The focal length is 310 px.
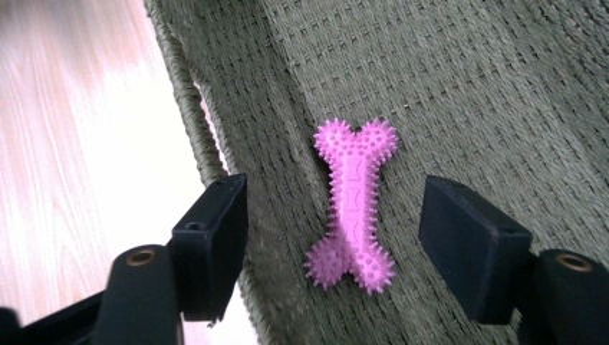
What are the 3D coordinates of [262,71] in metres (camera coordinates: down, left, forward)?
(-0.087, 0.035, 0.264)

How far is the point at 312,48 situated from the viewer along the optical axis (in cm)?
26.2

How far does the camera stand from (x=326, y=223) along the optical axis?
0.231 metres

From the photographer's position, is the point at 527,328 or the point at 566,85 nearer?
the point at 527,328

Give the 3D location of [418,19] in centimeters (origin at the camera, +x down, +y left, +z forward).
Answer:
(-12.6, -9.5, 25.4)

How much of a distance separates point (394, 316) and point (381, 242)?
5.1cm

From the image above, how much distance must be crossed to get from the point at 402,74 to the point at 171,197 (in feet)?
0.699

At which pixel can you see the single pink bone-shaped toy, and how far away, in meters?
[352, 209], 0.204 meters

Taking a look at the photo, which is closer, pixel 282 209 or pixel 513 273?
pixel 513 273

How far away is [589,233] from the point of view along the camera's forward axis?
208 mm

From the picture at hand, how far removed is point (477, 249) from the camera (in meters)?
0.073

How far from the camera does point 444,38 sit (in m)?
0.249

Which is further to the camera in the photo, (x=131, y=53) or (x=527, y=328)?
(x=131, y=53)

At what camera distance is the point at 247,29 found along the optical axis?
0.273 m

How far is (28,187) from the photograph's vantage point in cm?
27.9

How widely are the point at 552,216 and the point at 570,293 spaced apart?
20.1 centimetres

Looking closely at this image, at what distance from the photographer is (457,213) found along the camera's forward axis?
0.082 meters

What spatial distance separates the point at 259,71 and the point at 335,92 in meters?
0.068
